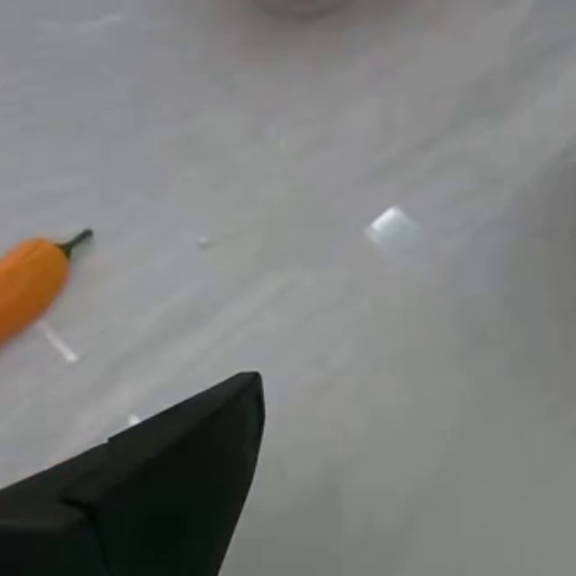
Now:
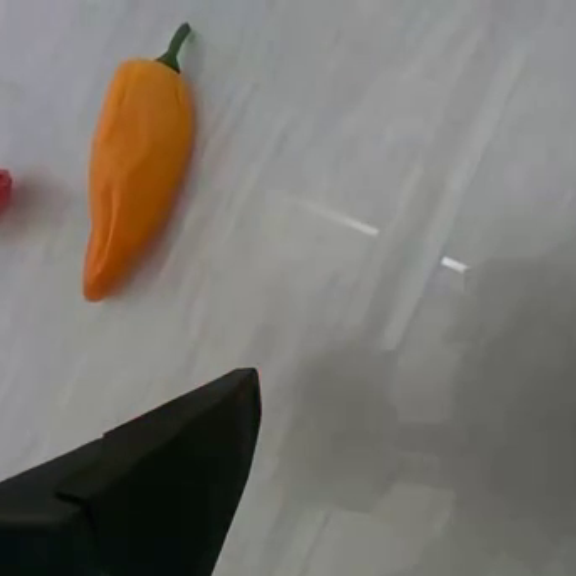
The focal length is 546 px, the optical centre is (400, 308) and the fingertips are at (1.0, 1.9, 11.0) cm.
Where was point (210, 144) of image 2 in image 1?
[60, 313]
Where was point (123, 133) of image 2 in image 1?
[6, 278]
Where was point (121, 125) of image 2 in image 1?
[9, 273]
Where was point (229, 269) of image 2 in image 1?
[22, 406]
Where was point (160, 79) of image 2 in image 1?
[54, 257]
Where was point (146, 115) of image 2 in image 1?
[30, 275]
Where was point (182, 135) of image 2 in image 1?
[43, 299]
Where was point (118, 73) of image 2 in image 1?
[29, 241]
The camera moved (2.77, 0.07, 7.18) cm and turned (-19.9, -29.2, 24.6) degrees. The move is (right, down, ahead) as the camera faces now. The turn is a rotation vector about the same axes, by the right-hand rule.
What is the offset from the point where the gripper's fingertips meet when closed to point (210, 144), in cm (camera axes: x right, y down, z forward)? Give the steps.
Match in image 1: (60, 313)
Lens distortion: small
With the camera's turn undone = (60, 313) rotated by (19.9, 29.2, -24.6) degrees = (355, 203)
Parallax in x = 355 − 210 = 145 px
Pixels from centre = 355 − 400 = -45 px
Depth = (focal length × move right − pixels from centre × move ahead) ÷ parallax = (546 × 2.77 − (-45) × 7.18) ÷ 145 = (1512.42 − (-323.1)) ÷ 145 = 1835.52 ÷ 145 = 12.7 cm
Right of the camera = (x − centre x) × depth ÷ focal length = (210 − 400) × 12.7 ÷ 546 = -4.4 cm
Down from the camera = (y − centre y) × depth ÷ focal length = (144 − 308) × 12.7 ÷ 546 = -3.8 cm
From the fingertips = (right, down, depth) − fingertips = (-4.4, -3.8, 12.7) − (1.0, 1.9, 11.0) = (-5.4, -5.7, 1.7) cm
If I closed now, would that point be between the fingertips? no
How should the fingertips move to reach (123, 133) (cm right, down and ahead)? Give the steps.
Match in image 1: (6, 278)
Lens distortion: small
With the camera's turn undone = (6, 278) rotated by (19.9, 29.2, -24.6) degrees = (307, 195)
Parallax in x = 307 − 123 = 184 px
Pixels from centre = 307 − 400 = -93 px
Depth = (focal length × move right − pixels from centre × move ahead) ÷ parallax = (546 × 2.77 − (-93) × 7.18) ÷ 184 = (1512.42 − (-667.74)) ÷ 184 = 2180.16 ÷ 184 = 11.8 cm
Right of the camera = (x − centre x) × depth ÷ focal length = (123 − 400) × 11.8 ÷ 546 = -6.0 cm
Down from the camera = (y − centre y) × depth ÷ focal length = (133 − 308) × 11.8 ÷ 546 = -3.8 cm
From the fingertips = (right, down, depth) − fingertips = (-6.0, -3.8, 11.8) − (1.0, 1.9, 11.0) = (-7.0, -5.7, 0.8) cm
If I closed now, would that point be between the fingertips? no
